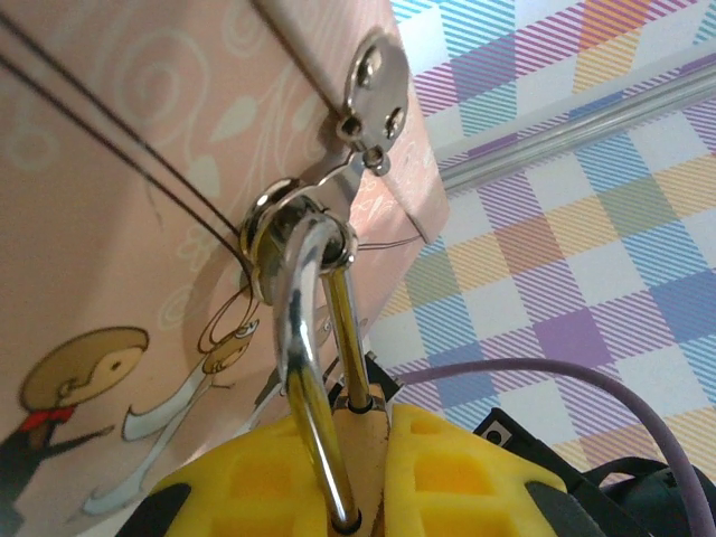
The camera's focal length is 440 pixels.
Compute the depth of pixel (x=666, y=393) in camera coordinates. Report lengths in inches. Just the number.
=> 24.1
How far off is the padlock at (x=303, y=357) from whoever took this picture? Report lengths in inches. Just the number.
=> 2.2
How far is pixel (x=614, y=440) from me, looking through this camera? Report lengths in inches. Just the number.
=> 24.1
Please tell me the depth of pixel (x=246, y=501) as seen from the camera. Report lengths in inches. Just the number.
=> 2.4
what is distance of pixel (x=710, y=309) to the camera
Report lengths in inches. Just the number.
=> 24.6
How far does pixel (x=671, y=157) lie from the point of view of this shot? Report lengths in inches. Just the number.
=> 28.0
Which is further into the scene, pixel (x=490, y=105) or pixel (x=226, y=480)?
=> pixel (x=490, y=105)
